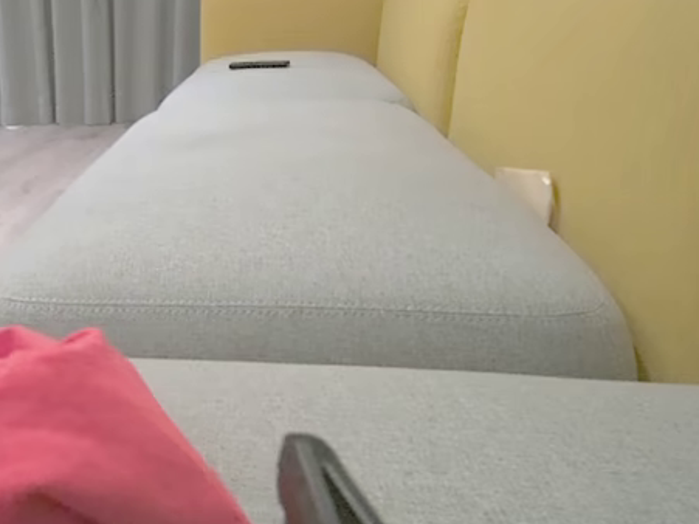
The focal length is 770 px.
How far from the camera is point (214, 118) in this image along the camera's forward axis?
4.248 feet

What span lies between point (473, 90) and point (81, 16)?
108.17 inches

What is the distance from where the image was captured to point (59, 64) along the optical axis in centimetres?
369.1

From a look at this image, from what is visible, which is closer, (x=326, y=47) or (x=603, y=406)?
(x=603, y=406)

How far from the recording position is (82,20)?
3.65 metres

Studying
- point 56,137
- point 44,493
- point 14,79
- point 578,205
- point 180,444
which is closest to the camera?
point 44,493

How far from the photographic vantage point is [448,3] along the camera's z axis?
1734 millimetres

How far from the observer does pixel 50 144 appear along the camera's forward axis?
3.22 m

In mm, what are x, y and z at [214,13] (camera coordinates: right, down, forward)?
(-487, -888, 2900)

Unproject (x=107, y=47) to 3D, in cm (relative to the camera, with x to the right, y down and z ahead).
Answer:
(-113.6, -103.9, 370.3)

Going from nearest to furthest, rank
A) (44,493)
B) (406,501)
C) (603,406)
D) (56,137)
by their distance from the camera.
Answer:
(44,493) → (406,501) → (603,406) → (56,137)

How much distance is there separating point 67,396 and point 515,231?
689 millimetres

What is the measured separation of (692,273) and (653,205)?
0.09 metres

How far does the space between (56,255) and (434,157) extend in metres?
0.56

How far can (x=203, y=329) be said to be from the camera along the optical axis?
614 millimetres

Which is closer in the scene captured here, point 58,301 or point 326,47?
point 58,301

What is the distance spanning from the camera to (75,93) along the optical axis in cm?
373.9

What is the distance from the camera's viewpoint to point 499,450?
34.5 cm

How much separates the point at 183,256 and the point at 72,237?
12.1 centimetres

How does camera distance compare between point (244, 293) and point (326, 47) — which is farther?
point (326, 47)

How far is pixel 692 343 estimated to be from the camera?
66.4 cm

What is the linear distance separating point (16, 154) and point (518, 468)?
3064 millimetres

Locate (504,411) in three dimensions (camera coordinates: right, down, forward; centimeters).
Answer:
(7.1, 7.1, 38.8)
